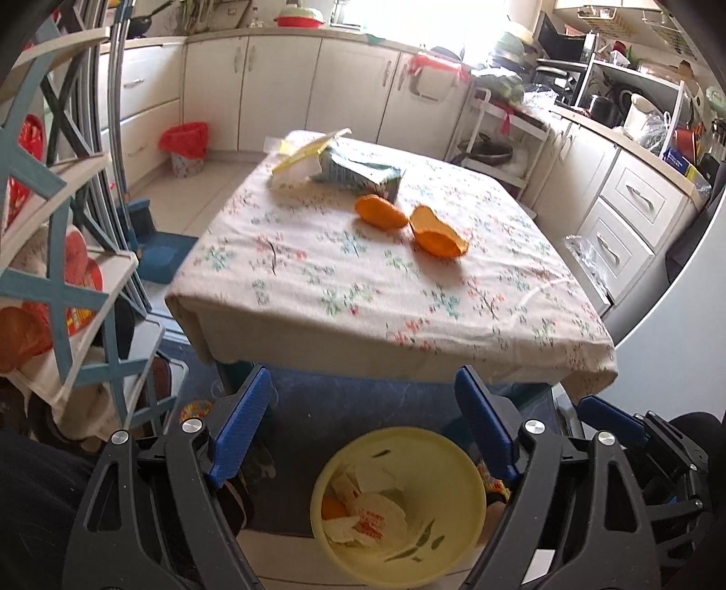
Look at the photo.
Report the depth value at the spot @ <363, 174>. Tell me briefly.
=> 32.5 cm or so.
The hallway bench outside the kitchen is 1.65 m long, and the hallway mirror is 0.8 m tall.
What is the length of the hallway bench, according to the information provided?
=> The hallway bench is 1.65 m long.
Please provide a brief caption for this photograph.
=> Kitchen scene viewed from between gripper fingers
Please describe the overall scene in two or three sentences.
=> The photograph shows a kitchen with white cabinets along the walls and bright light entering from the back. A cloth-covered table stands in the centre with a few items on it, and shelving is visible on both sides. Dark gripper fingers with blue pads extend into the lower part of the view.
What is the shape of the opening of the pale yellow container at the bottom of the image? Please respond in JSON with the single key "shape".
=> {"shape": "round"}
